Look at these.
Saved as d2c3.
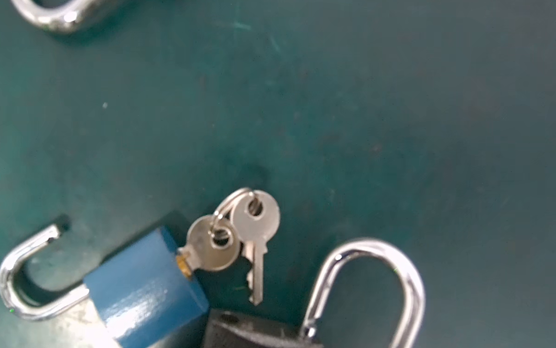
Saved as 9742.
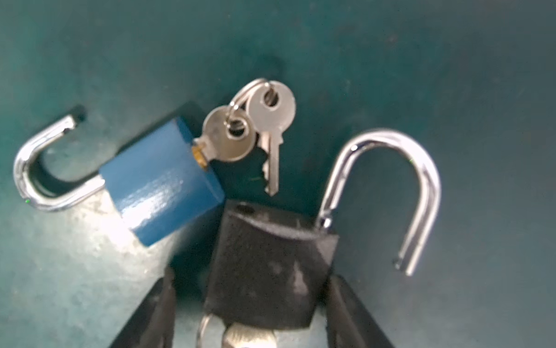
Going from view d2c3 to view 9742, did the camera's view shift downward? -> yes
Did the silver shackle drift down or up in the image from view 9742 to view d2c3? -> down
